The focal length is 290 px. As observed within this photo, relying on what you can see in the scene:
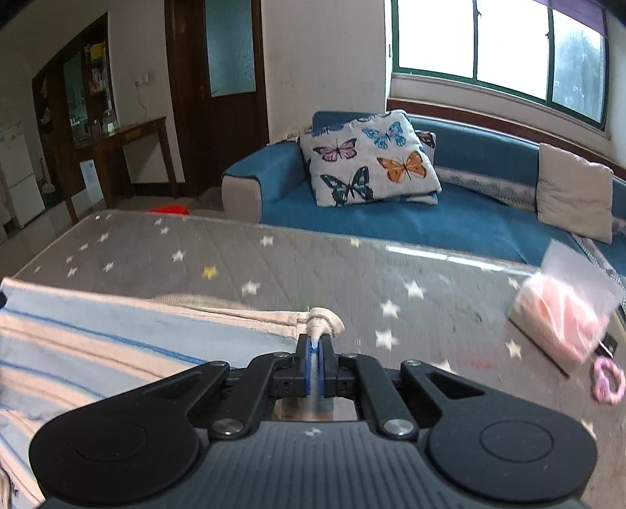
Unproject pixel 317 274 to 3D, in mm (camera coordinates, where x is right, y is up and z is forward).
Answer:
(5, -4, 383)

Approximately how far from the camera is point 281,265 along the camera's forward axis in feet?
1.31

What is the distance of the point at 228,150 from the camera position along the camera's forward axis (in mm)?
2136

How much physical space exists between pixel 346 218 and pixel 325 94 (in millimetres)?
965

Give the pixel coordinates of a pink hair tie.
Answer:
[608, 382]

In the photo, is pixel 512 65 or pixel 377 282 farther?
pixel 512 65

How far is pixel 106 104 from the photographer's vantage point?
86.45 inches

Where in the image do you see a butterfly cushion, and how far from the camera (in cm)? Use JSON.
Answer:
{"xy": [368, 161], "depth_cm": 126.3}

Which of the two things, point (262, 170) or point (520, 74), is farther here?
point (520, 74)

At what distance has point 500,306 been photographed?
31.8cm

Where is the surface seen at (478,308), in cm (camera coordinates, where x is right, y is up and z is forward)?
(20.7, -4.6, 31.9)

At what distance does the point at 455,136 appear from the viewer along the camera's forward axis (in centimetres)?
133.6

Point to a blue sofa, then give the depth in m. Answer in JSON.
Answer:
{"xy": [430, 219], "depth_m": 1.180}

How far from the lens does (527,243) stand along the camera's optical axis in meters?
1.05

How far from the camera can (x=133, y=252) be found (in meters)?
0.44

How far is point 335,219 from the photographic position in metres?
1.17

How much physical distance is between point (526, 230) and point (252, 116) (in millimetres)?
1948

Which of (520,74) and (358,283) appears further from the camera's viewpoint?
(520,74)

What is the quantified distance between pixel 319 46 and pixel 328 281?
1.72 metres

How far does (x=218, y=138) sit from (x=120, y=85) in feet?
4.00

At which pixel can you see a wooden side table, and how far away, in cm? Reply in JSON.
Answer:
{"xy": [129, 137], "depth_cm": 165.2}
